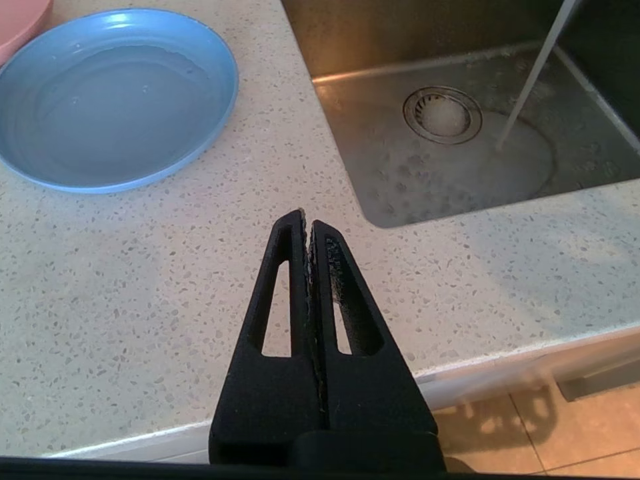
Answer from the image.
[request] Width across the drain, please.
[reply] Approx. 10.8 centimeters
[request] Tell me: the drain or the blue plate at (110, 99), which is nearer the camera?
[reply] The blue plate
